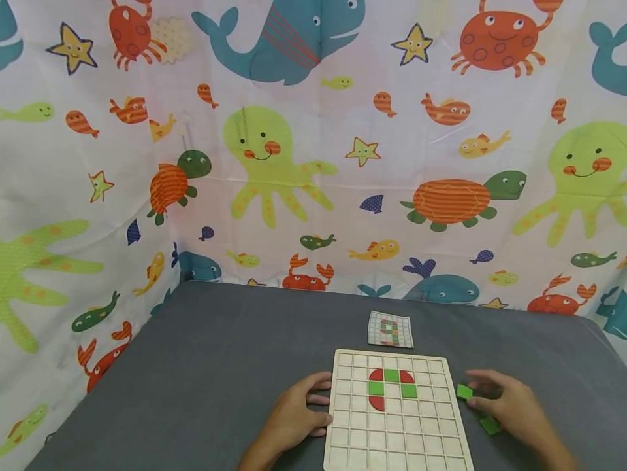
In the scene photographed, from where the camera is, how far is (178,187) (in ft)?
2.405

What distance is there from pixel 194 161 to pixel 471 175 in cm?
55.5

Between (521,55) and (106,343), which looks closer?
(521,55)

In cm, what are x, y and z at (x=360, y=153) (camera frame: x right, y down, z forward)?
(8.7, -17.0, 58.7)

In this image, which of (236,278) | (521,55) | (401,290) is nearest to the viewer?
(521,55)

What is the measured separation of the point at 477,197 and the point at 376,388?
1.459 ft

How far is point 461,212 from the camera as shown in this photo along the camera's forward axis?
2.044 ft

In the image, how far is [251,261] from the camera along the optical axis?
0.792 metres

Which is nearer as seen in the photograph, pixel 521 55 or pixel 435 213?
pixel 521 55

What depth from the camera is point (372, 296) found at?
793 millimetres

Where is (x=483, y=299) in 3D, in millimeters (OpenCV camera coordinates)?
(407, 171, 726)

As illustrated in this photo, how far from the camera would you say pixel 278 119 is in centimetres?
58.8

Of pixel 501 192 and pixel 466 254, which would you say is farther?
pixel 466 254

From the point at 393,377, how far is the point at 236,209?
49.7 cm

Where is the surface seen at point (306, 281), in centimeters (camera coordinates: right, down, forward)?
(-1.6, 12.9, 80.1)

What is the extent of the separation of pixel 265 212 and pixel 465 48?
0.493 meters

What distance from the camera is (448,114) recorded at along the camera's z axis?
0.530 meters

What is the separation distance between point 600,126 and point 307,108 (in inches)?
19.97

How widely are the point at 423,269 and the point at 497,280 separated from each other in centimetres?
17.5

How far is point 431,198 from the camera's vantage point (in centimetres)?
62.2

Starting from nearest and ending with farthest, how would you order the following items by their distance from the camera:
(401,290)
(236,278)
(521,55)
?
(521,55), (401,290), (236,278)

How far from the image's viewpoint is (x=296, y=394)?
1.608ft

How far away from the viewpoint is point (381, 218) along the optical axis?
2.182ft
